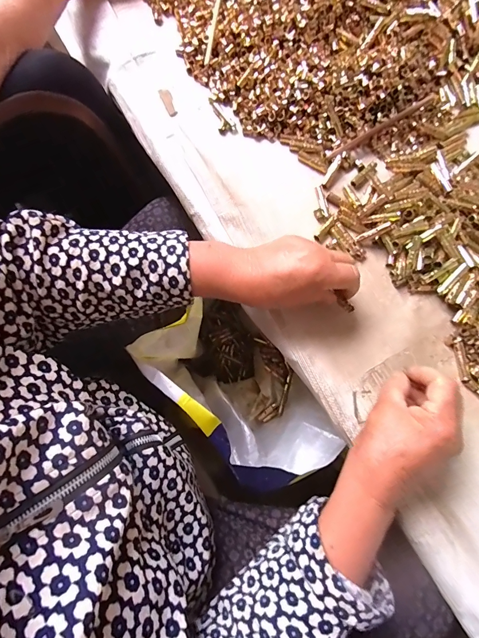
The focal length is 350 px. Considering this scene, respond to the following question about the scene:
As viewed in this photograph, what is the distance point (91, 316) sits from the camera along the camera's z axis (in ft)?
1.094

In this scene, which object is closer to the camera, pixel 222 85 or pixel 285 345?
pixel 285 345

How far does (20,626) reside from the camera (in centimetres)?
18.3

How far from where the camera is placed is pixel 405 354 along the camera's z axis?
1.212 ft

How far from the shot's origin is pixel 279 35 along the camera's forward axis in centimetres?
44.8

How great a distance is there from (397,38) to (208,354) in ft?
1.845

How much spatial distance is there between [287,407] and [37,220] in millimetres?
449

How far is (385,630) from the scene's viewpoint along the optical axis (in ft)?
1.051

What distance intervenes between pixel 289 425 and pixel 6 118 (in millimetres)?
560

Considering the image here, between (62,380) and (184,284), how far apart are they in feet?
0.432

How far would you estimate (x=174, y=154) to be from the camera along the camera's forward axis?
420 millimetres

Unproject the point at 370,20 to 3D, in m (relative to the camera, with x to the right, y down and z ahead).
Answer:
(0.175, -0.397, 0.469)

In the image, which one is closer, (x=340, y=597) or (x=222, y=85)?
(x=340, y=597)

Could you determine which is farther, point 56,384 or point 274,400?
point 274,400

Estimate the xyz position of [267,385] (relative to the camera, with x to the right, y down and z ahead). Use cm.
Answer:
(5.0, 11.7, 61.5)

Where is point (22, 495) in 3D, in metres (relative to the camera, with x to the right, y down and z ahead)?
(-0.132, 0.108, 0.215)

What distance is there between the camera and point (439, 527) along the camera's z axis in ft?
1.069

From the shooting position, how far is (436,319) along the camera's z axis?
1.256ft

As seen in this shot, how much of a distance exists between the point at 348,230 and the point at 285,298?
14.2 cm

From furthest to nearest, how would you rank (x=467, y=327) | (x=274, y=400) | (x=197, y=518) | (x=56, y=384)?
1. (x=274, y=400)
2. (x=467, y=327)
3. (x=197, y=518)
4. (x=56, y=384)

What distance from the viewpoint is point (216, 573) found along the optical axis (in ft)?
1.191

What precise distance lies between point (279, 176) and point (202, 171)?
93 millimetres

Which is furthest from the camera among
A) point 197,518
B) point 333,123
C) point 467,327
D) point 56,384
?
point 333,123
